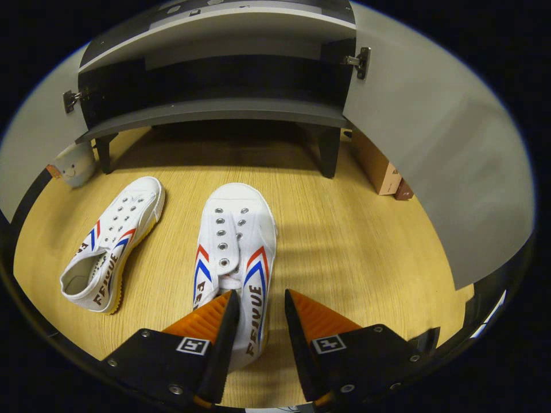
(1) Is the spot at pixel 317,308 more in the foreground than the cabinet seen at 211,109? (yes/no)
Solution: yes
